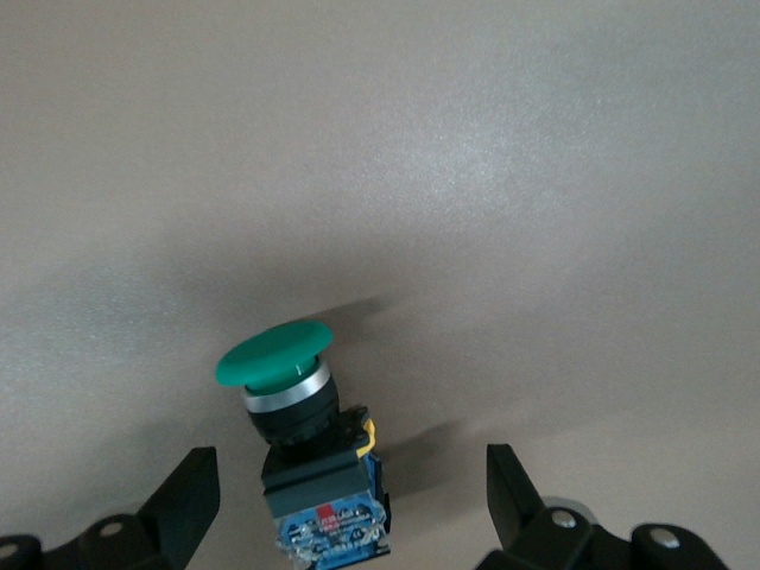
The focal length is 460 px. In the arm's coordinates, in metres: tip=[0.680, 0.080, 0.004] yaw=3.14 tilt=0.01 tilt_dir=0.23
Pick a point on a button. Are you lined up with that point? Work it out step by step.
Button: pixel (302, 445)
Spot straight below the gripper: (352, 454)
Gap right in the picture ≈ -0.015 m
Gap up in the picture ≈ 0.010 m
Picture right, in the arm's axes = (cos(yaw), sin(yaw)) = (cos(3.14), sin(3.14)) = (-1.000, 0.002)
Picture up, in the arm's axes = (-sin(yaw), cos(yaw)) = (-0.002, -1.000)
Move = gap right · picture right + gap up · picture up = -0.015 · (-1.000, 0.002) + 0.010 · (-0.002, -1.000) = (0.015, -0.010) m
Goal = tip + move = (0.680, 0.080) + (0.015, -0.010) = (0.695, 0.070) m
Length of the move = √(0.015² + (-0.010)²) = 0.018 m
Lined up (within 0.02 m)? 0.018 < 0.02, so yes
